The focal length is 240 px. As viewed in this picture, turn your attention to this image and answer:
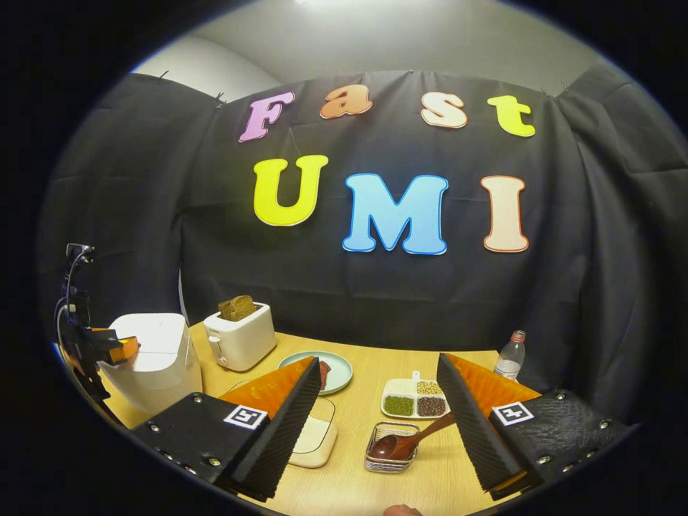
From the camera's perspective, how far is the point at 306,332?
843 mm

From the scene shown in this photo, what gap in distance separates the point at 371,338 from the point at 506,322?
481 mm

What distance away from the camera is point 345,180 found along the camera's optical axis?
30.40 inches

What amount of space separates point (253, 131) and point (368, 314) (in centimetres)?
102.4

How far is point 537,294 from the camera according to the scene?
0.57m

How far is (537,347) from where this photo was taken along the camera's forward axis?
1.688ft

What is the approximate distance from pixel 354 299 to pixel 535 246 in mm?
666

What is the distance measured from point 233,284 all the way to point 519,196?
1185mm

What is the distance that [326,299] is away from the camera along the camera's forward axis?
808 millimetres

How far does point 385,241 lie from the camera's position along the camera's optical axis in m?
0.74

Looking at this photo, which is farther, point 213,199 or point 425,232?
point 213,199

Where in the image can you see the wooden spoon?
(407, 440)

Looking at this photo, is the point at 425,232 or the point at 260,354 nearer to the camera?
the point at 260,354

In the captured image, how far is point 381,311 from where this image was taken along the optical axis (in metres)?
0.75

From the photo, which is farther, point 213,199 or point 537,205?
point 213,199

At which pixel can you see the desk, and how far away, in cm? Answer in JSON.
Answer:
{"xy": [360, 408], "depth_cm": 39.9}

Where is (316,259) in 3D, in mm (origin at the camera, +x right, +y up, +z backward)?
(-98, -4, -815)

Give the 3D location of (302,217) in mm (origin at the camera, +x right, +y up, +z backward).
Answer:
(-155, 166, -821)

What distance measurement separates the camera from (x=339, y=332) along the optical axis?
799mm
